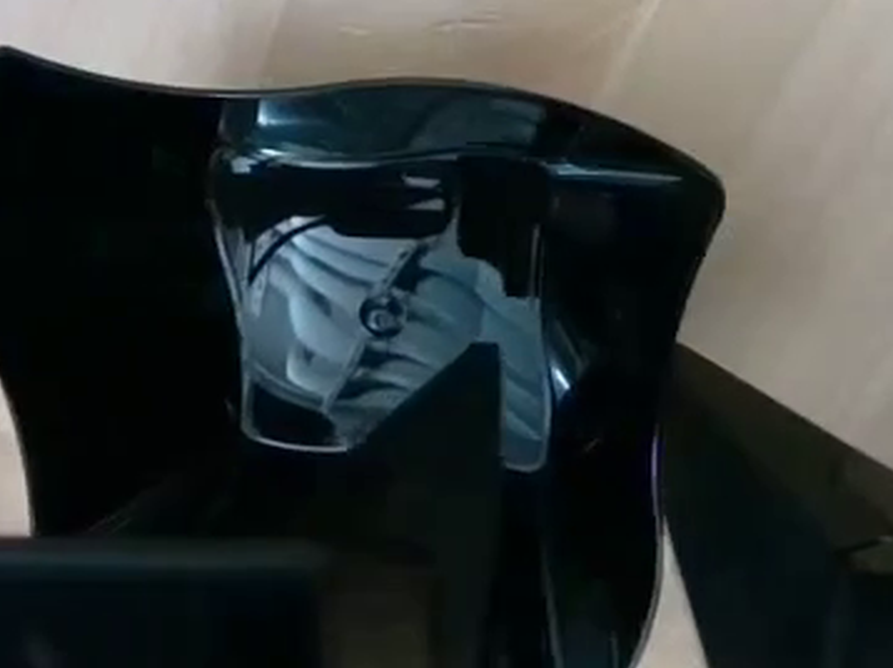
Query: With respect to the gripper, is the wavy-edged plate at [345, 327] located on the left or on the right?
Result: Left for the wavy-edged plate at [345, 327].
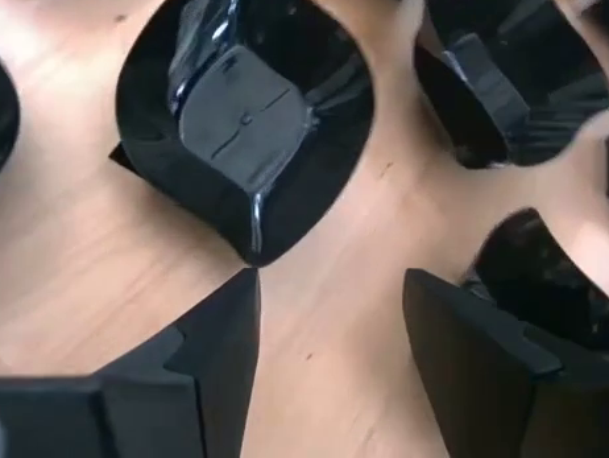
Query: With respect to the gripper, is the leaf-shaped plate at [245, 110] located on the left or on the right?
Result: Left for the leaf-shaped plate at [245, 110].
